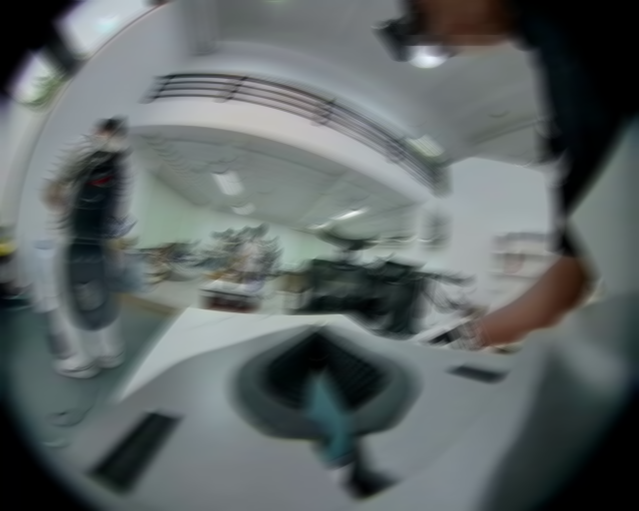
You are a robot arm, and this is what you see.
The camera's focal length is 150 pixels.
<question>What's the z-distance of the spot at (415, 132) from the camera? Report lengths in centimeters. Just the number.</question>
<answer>311</answer>
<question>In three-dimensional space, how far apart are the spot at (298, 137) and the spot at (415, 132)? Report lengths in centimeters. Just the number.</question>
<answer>387</answer>
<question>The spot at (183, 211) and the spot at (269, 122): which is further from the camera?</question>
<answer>spot at (183, 211)</answer>
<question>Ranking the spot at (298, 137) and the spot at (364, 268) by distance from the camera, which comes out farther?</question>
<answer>spot at (298, 137)</answer>
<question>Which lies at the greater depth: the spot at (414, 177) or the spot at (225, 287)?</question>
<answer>spot at (414, 177)</answer>
